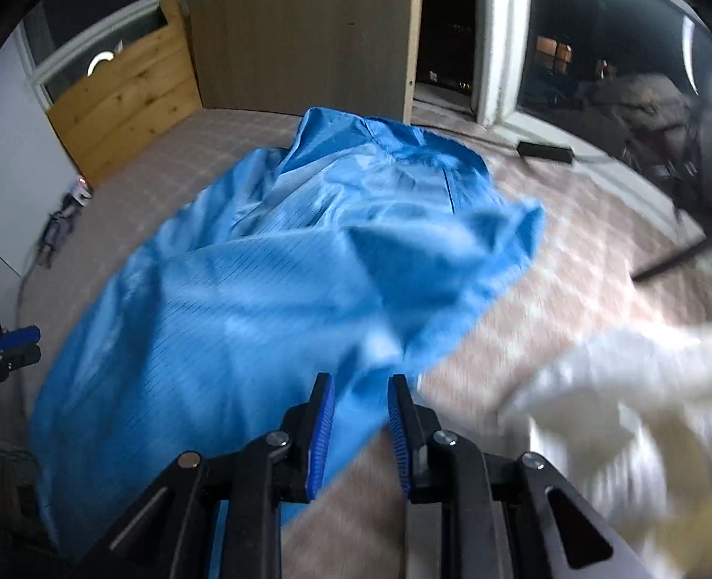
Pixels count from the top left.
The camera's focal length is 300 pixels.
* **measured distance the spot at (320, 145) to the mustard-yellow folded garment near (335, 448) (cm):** no mustard-yellow folded garment visible
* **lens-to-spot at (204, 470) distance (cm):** 6.1
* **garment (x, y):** (244, 302)
